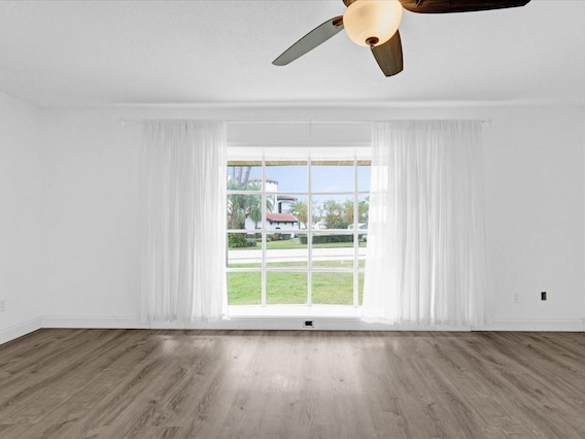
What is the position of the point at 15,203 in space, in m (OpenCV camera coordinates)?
(-2.94, -0.17, 4.34)

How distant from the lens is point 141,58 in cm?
325

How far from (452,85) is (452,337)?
257 centimetres

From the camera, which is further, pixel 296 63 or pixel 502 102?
pixel 502 102

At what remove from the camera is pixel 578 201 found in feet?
14.4

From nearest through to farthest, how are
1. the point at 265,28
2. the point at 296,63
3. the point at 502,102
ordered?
the point at 265,28 < the point at 296,63 < the point at 502,102

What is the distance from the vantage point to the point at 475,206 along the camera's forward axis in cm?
433

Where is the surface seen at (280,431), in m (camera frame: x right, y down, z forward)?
(-0.07, 1.26, 2.37)

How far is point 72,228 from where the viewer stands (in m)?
4.70

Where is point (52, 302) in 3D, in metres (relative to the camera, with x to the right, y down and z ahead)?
(-2.77, 0.96, 4.69)

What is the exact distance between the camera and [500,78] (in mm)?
3590

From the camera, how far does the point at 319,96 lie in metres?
4.14

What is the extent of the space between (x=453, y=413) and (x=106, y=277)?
152 inches

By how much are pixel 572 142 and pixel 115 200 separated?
523 centimetres

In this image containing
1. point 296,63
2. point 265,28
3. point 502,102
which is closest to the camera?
point 265,28

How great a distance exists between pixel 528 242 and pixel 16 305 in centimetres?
564

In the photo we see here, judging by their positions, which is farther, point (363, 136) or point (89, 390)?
point (363, 136)

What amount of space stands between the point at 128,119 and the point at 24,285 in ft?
7.07

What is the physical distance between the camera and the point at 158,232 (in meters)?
4.49

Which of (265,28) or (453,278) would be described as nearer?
(265,28)

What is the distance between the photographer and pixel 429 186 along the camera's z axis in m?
4.36

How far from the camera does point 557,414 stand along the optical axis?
2515 millimetres

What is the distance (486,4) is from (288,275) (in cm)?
651
